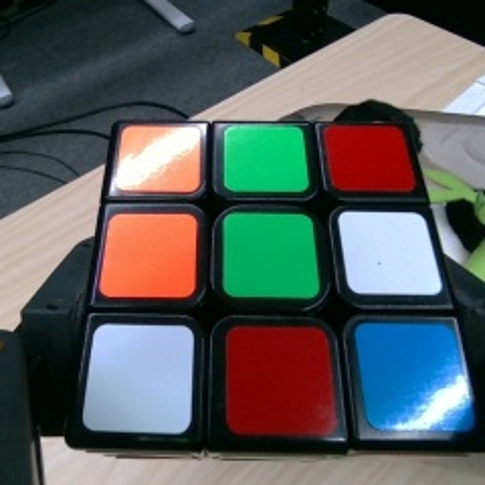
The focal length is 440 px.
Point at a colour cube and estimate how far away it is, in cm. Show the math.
Position in the image: (271, 338)
Opposite edges: (89, 288), (449, 288)
Span in pixels = 449 − 89 = 360 px
True span ≈ 6.1 cm
Distance from the camera = focal length × true span / span in pixels = 440 × 6.1 / 360 = 7.5 cm
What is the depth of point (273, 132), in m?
0.091
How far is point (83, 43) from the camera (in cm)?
176.3
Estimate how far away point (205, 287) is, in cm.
7.5
